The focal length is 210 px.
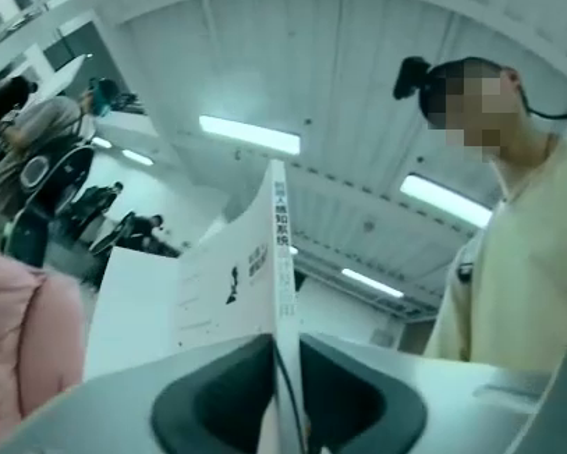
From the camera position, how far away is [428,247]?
255.9cm

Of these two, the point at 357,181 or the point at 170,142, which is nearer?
the point at 357,181

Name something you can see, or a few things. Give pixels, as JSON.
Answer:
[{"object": "white book", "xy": [231, 276]}]

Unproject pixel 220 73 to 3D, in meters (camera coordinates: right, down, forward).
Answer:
(-0.636, -1.613, 1.860)

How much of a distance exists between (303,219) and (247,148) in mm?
1535

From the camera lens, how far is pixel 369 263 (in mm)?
3733

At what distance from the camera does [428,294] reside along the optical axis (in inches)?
136.38

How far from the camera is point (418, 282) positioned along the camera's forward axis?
11.172 ft

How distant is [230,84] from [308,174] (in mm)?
1357

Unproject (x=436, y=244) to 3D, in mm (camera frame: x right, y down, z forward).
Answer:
(2017, 220, 2437)

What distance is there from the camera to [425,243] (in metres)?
2.520

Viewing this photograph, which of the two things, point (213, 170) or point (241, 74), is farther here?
point (213, 170)

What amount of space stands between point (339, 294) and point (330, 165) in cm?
314.7

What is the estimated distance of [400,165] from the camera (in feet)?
6.081

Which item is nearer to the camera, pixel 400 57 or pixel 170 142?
pixel 400 57

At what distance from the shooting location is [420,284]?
135.69 inches

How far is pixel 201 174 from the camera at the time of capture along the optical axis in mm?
3890

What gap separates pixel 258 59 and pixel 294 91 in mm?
439
